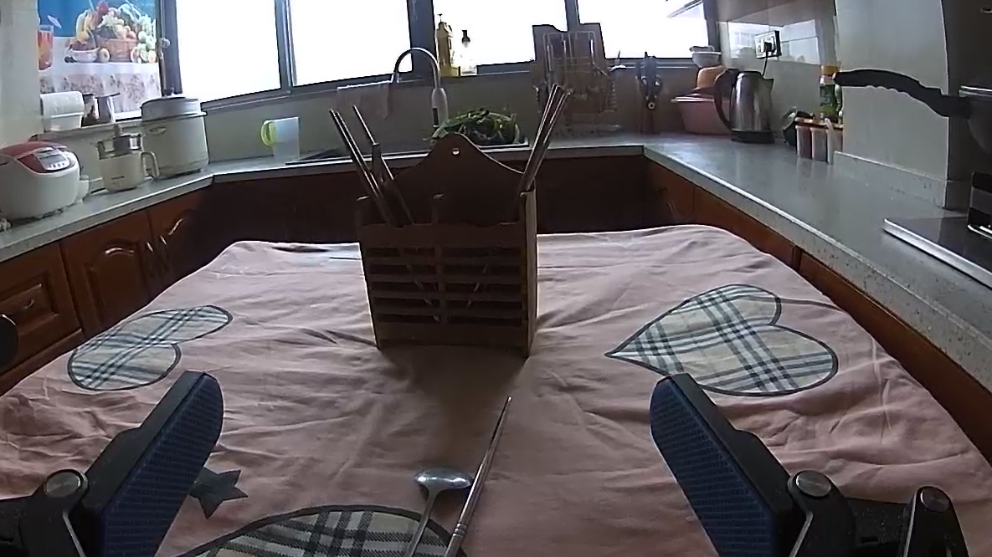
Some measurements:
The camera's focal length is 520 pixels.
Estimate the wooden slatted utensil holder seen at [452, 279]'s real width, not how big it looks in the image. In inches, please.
5.9 inches
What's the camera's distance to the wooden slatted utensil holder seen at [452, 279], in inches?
16.9 inches
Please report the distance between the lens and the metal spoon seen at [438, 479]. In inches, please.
10.8 inches
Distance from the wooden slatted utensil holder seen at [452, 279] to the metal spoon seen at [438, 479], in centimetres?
18.5 centimetres
